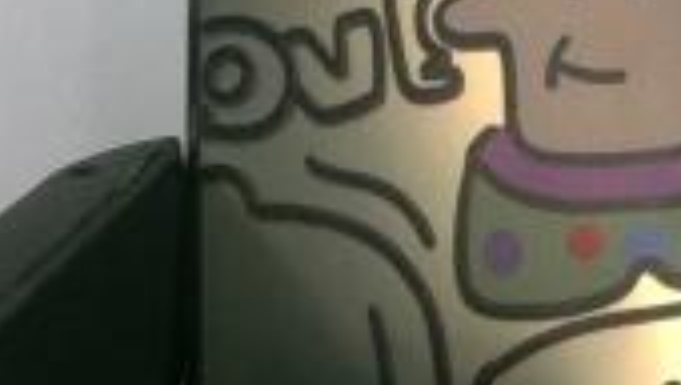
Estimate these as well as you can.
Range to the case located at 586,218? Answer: 3.4 in
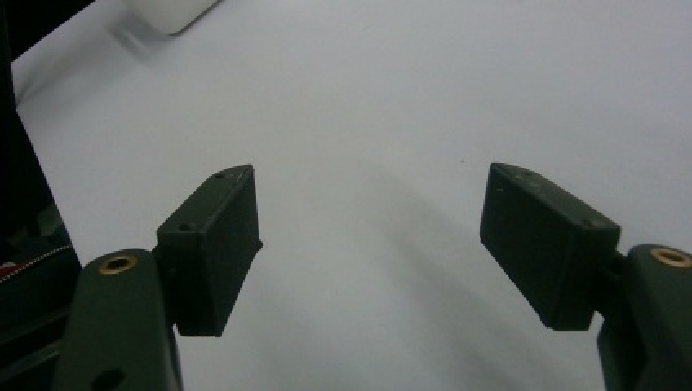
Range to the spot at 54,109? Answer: 13.6 in
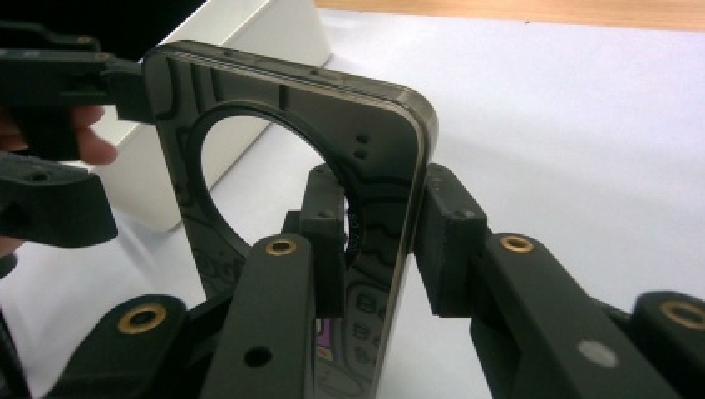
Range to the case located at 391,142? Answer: 2.8 in
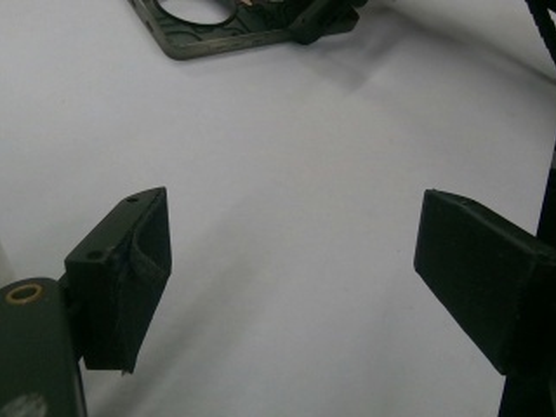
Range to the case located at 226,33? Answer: 9.1 in
